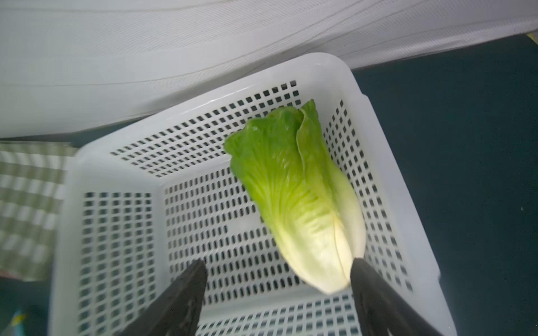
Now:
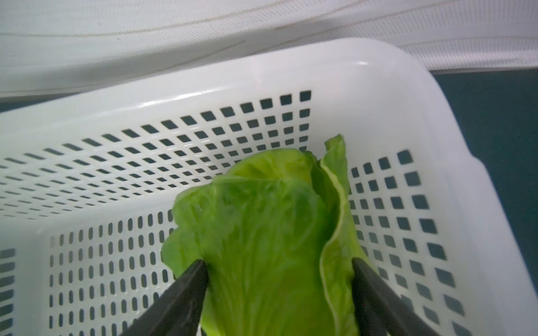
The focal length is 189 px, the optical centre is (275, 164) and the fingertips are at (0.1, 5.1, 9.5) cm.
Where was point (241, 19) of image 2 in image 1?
[261, 52]
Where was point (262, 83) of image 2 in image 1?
[272, 79]
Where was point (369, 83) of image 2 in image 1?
[322, 72]
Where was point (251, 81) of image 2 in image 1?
[266, 80]
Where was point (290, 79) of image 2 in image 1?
[285, 75]
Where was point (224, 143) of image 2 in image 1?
[256, 117]
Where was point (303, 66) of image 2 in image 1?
[290, 69]
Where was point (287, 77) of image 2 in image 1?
[284, 75]
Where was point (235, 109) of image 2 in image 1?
[260, 95]
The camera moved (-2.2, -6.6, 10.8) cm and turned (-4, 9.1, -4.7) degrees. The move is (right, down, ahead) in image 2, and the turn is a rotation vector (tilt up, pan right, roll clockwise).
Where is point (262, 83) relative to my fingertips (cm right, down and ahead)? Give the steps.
In image 1: (272, 79)
Lens distortion: small, but non-square pixels can throw off triangulation
Depth by eye ≈ 9.3 cm
Right of the camera ≈ -0.7 cm
Down from the camera ≈ -3.7 cm
From the fingertips = (right, down, depth) - fingertips = (-0.7, -3.7, 9.3) - (0.1, 5.1, 9.5) = (-0.8, -8.8, -0.2) cm
Would the fingertips close on that exact spot? no
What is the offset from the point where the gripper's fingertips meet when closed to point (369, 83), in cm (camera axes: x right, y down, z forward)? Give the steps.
In image 1: (322, 72)
Lens distortion: small
Corrected for the turn = (322, 72) rotated by (4, -9.1, 4.7) degrees = (300, 61)
Disparity in x = 300 - 369 = -69 px
Pixels from centre = 300 - 275 = 25 px
Depth = (focal length * move right - pixels from centre * move ahead) / disparity = (189 * (-2.2) - 25 * 10.8) / (-69) = (-415.8 - 270) / (-69) = -685.8 / (-69) = 9.9 cm
Right of the camera ≈ 4.9 cm
Down from the camera ≈ -4.0 cm
From the fingertips = (right, down, depth) - fingertips = (4.9, -4.0, 9.9) - (0.1, 5.1, 9.5) = (4.8, -9.1, 0.4) cm
Would the fingertips close on that exact spot? no
